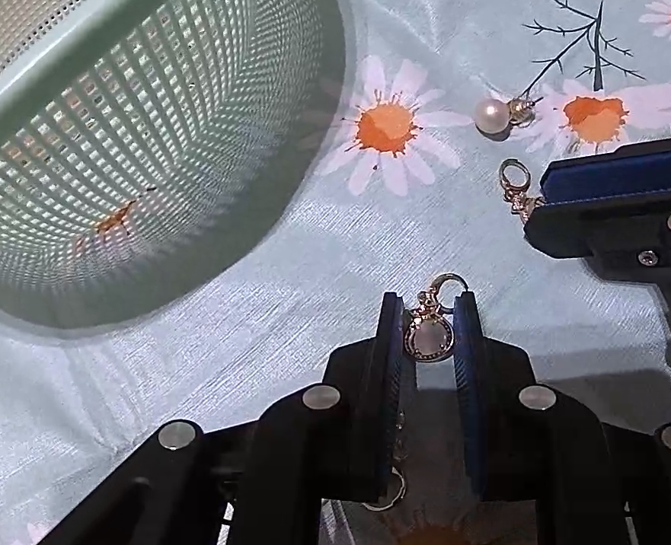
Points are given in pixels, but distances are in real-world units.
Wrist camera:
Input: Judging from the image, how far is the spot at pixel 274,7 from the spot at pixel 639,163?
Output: Approx. 15.2 cm.
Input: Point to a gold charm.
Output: 432,338
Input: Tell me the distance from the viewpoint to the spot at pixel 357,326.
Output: Approx. 12.4 cm.
